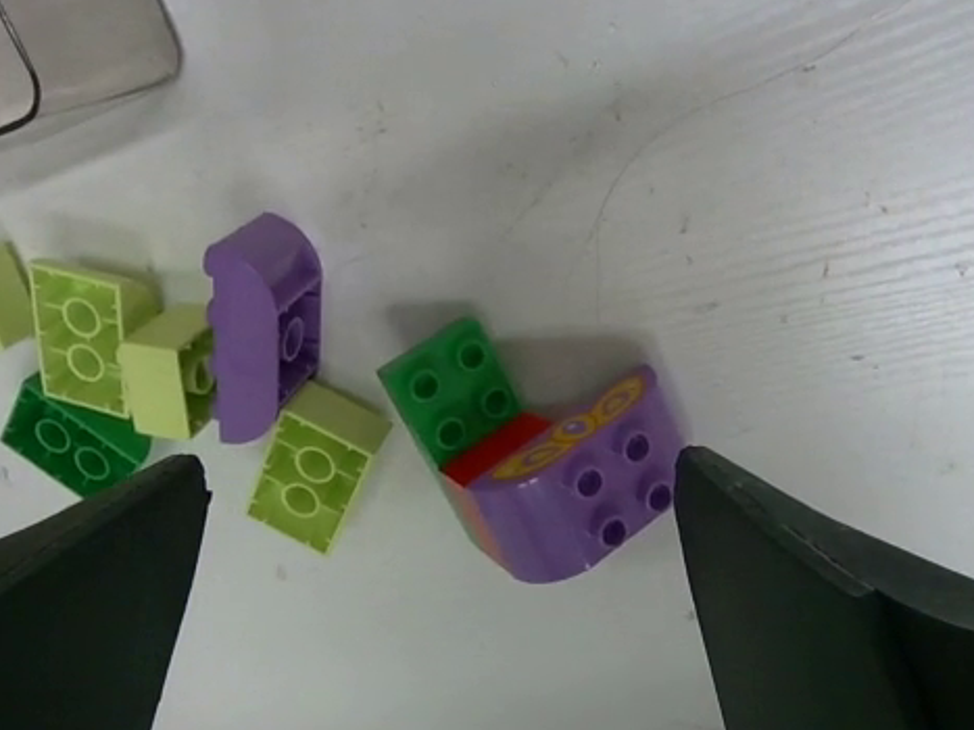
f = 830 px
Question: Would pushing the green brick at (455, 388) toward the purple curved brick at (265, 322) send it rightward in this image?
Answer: no

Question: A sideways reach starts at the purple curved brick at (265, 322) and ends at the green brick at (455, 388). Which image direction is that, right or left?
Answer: right

